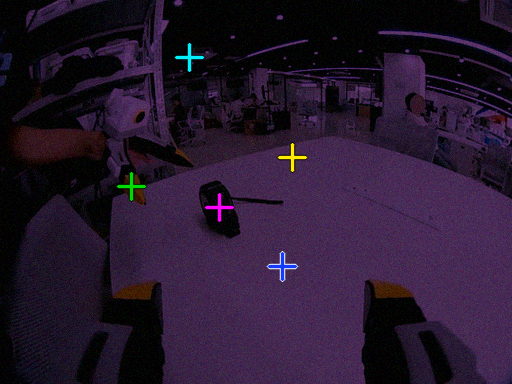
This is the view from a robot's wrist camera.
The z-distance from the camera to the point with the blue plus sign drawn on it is 12 inches.
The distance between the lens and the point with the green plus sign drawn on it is 10 inches.
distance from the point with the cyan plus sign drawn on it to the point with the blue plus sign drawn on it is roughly 233 inches
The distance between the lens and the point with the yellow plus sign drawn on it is 31 inches.
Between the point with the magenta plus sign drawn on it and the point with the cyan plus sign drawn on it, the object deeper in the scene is the point with the cyan plus sign drawn on it.
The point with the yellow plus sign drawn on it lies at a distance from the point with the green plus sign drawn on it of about 25 inches.
